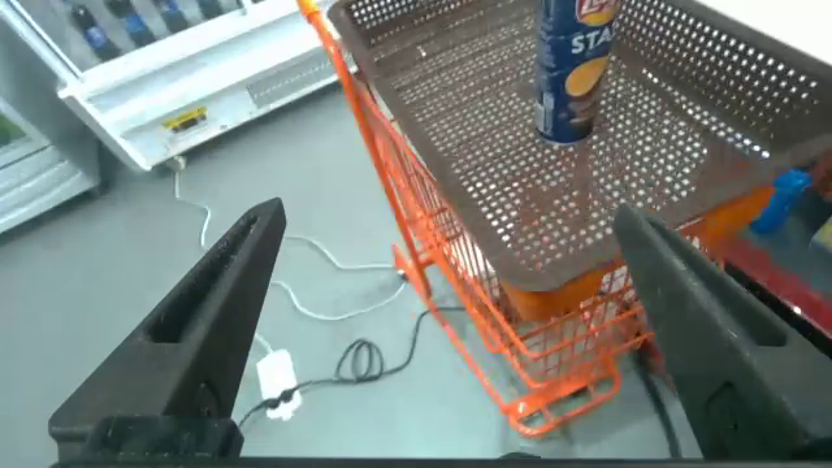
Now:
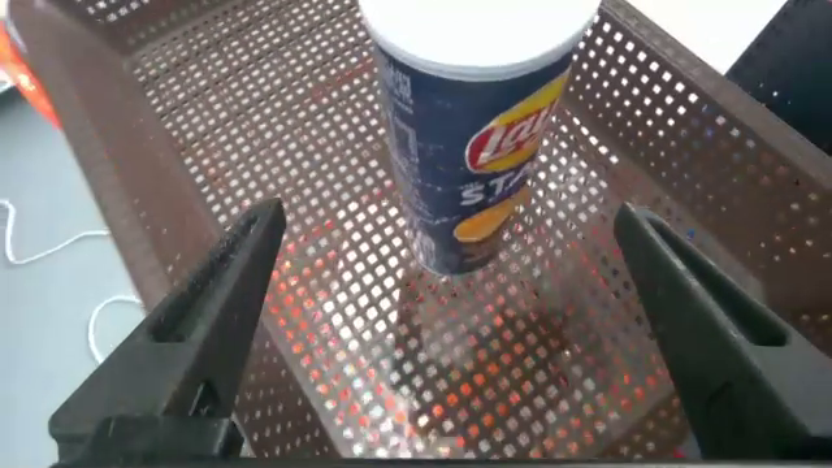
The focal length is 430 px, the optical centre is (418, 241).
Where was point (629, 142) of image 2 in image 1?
[684, 78]
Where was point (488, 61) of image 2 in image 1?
out of view
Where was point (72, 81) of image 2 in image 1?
[354, 44]
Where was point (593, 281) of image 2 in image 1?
[656, 152]
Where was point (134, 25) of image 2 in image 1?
[375, 32]
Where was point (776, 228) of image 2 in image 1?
[783, 106]
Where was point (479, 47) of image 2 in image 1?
out of view
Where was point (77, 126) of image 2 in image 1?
[360, 58]
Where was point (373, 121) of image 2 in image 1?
[513, 77]
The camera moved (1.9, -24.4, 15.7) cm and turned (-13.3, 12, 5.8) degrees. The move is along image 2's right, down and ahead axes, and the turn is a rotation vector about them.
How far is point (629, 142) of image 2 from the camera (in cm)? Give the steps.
In image 1: (684, 78)
Lens distortion: small
Without the rotation = (684, 78) rotated by (13.3, -12, -5.8) degrees = (574, -49)
Disparity in y = -49 - 142 = -191 px
Pixels from centre = -49 - 241 = -290 px
Depth = (focal length · move down - pixels from centre · move ahead) / disparity = (430 · (-24.4) - (-290) · 15.7) / (-191) = (-10492 - (-4553)) / (-191) = -5939 / (-191) = 31.1 cm
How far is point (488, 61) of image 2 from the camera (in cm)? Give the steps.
In image 1: out of view, so can't triangulate
Estimated depth ≈ 11.1 cm
